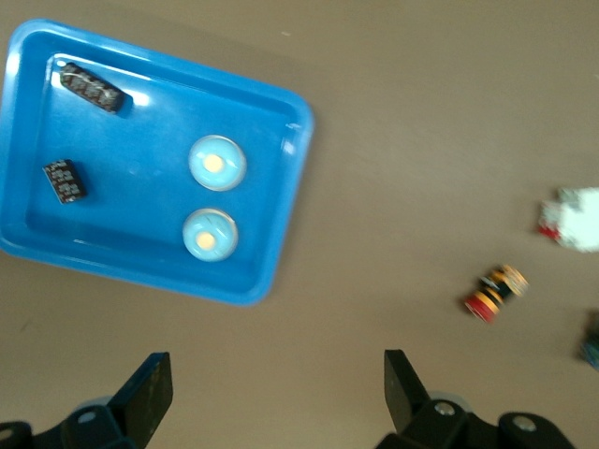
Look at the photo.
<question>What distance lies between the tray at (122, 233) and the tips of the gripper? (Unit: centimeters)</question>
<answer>36.4 cm</answer>
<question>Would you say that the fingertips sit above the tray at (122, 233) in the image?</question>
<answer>no</answer>
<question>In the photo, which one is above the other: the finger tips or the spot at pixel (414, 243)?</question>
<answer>the spot at pixel (414, 243)</answer>
